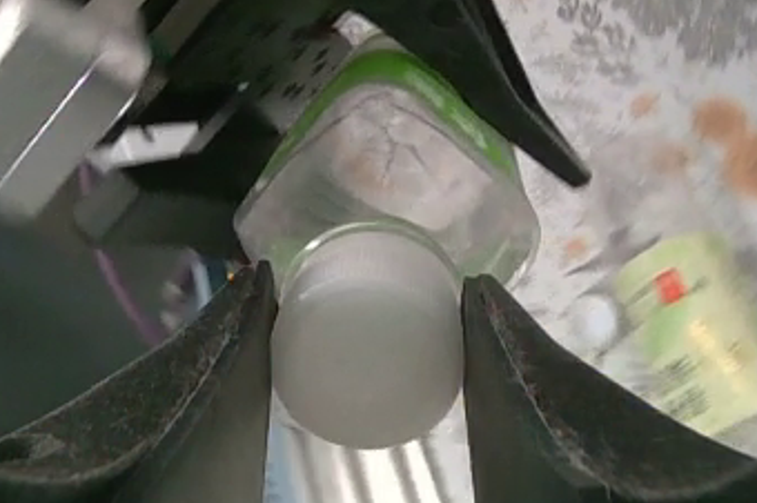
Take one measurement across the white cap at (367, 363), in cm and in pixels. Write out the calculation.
Real size ≈ 3.5 cm
Edges: (367, 230), (367, 448)
Apparent size = 448 - 230 = 218 px
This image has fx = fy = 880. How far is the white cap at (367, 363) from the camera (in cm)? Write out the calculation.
Depth = focal length · real size / apparent size = 880 · 3.5 / 218 = 14.1 cm
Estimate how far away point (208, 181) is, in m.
0.223
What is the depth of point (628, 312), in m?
0.475
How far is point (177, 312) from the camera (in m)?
0.667
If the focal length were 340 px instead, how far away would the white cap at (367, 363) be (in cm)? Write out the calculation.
Depth = focal length · real size / apparent size = 340 · 3.5 / 218 = 5.5 cm
